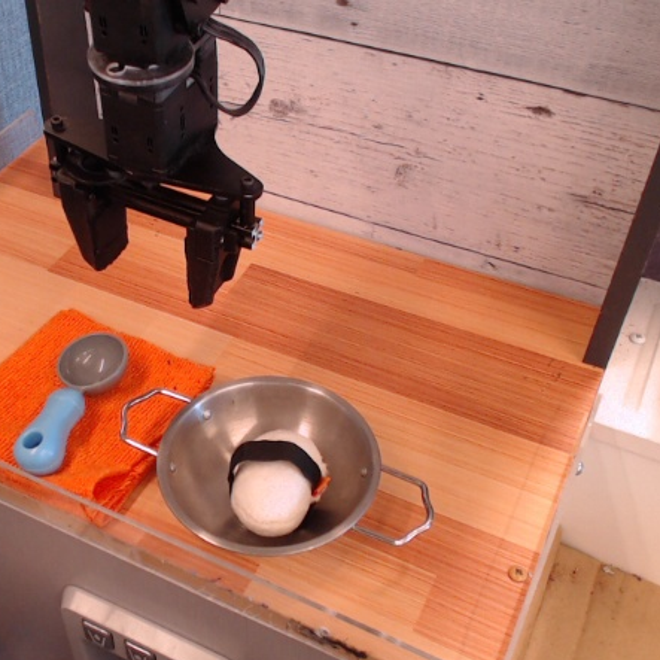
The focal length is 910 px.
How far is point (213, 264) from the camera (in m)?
0.378
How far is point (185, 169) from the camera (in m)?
0.366
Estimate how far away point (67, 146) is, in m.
0.395
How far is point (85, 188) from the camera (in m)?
0.389
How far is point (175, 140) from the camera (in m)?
0.360
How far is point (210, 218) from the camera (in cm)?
36.8
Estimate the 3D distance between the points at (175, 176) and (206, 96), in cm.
3.8
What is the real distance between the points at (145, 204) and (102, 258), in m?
0.046
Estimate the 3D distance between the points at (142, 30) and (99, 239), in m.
0.116
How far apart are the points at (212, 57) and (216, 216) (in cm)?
6.4
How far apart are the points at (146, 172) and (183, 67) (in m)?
0.048
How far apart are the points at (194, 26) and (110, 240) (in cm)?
12.5
